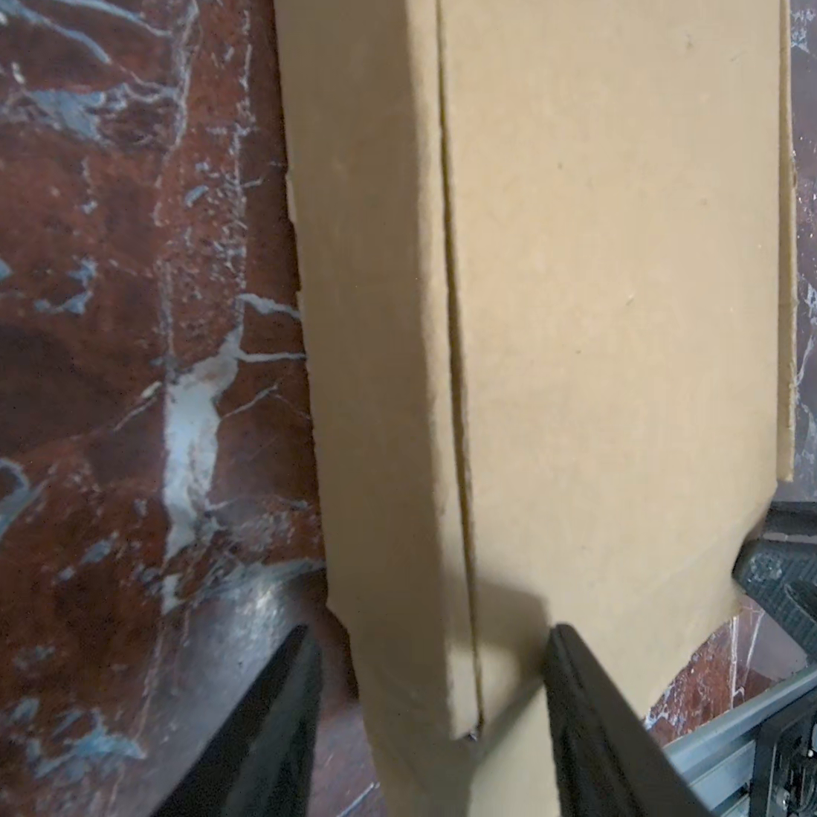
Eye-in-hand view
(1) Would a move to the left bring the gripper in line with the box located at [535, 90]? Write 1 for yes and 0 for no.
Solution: 0
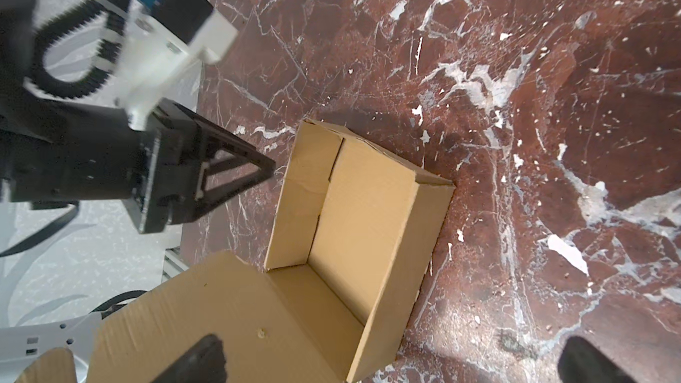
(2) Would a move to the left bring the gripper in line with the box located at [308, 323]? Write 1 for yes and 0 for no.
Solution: 1
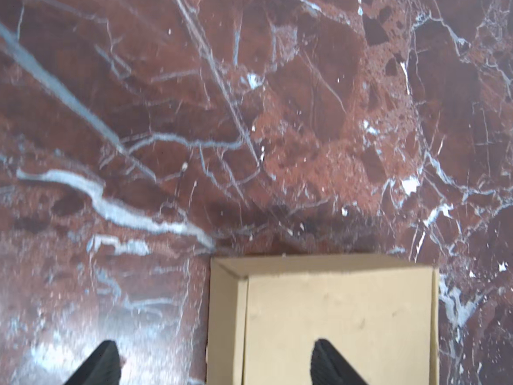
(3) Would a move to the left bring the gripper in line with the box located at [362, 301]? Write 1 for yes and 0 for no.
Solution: 0
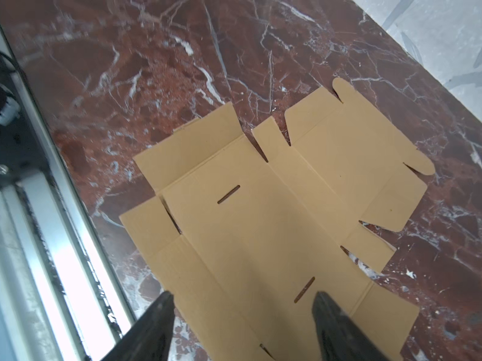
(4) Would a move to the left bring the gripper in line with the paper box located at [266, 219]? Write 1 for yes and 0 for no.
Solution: 0
